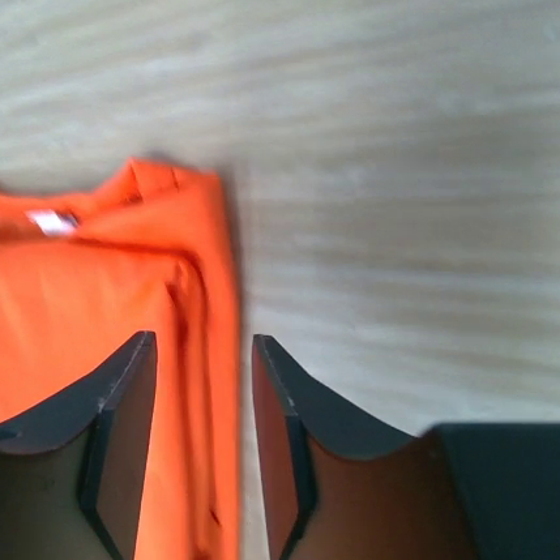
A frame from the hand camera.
Please tell me the depth of the shirt at (39, 321) as seen from the camera.
A. 238 mm
B. 121 mm

A

hmm, the shirt at (39, 321)... left of my hand or right?
A. left
B. right

A

